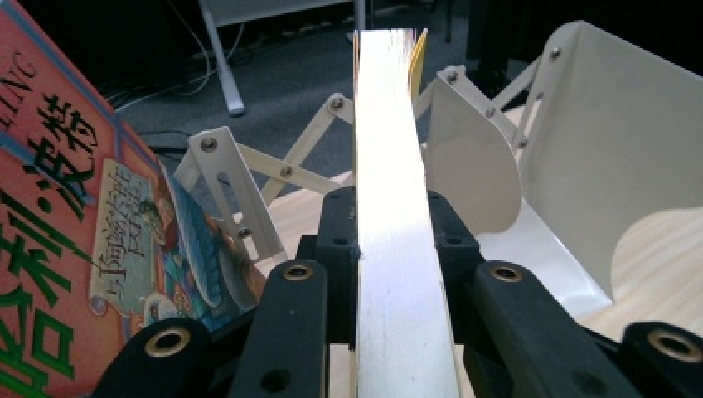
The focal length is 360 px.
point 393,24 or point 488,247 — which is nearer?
point 488,247

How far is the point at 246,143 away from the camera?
1443 mm

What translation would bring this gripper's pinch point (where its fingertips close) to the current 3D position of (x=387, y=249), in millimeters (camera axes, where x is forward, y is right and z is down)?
(-32, -1, 4)

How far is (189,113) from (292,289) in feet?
5.72

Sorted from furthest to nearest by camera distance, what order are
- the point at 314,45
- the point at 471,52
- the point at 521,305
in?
the point at 314,45
the point at 471,52
the point at 521,305

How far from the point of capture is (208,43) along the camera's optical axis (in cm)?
177.9

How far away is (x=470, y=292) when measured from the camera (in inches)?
3.02

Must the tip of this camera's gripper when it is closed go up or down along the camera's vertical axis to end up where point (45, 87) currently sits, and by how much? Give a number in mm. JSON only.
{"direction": "up", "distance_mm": 48}

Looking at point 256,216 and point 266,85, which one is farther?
point 266,85

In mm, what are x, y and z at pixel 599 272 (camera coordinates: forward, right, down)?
(295, 205, 61)

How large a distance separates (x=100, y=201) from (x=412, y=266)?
118 millimetres

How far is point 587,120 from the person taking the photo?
26.9 centimetres

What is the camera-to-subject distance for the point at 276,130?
1491mm

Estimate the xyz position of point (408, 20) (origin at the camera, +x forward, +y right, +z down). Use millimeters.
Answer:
(2185, 351, -1087)

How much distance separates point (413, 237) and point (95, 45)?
1.89m

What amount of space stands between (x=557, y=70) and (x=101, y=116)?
0.990ft

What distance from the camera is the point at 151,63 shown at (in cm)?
151.8

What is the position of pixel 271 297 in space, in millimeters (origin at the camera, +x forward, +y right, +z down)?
(65, -14, 18)

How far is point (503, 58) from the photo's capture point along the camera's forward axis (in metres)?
1.49

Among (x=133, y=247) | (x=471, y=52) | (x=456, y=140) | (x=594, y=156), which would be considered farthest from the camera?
(x=471, y=52)

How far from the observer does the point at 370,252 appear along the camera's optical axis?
81 mm

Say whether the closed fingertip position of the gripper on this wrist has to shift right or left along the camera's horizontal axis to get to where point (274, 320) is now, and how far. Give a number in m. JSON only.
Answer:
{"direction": "left", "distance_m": 0.022}

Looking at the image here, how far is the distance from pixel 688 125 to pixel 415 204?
0.709 feet

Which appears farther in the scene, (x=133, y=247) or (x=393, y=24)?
(x=393, y=24)

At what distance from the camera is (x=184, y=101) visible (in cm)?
167.2

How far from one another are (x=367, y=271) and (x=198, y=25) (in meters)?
1.96

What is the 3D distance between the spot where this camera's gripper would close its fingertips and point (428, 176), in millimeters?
195
